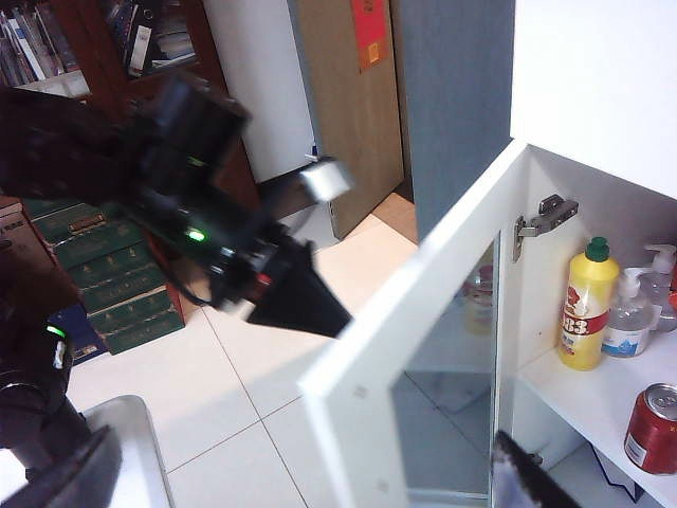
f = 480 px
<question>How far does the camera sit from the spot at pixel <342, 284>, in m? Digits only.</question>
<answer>1.787</answer>
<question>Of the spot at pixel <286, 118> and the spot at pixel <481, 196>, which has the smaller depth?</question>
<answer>spot at pixel <481, 196></answer>
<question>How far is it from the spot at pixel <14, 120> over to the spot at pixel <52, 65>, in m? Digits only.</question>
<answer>1.486</answer>
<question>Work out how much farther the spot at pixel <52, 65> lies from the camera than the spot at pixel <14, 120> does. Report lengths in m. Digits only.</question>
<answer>1.206</answer>
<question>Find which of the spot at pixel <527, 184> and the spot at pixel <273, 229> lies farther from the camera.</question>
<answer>spot at pixel <527, 184></answer>
